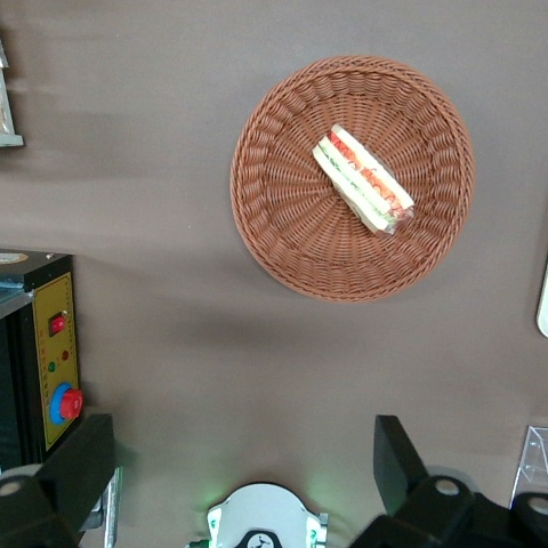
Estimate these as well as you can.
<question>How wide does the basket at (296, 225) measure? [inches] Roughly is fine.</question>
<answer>The real-world width of the basket at (296, 225) is close to 11 in.</answer>
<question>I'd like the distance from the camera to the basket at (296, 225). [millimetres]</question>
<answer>The distance from the camera to the basket at (296, 225) is 595 mm.</answer>
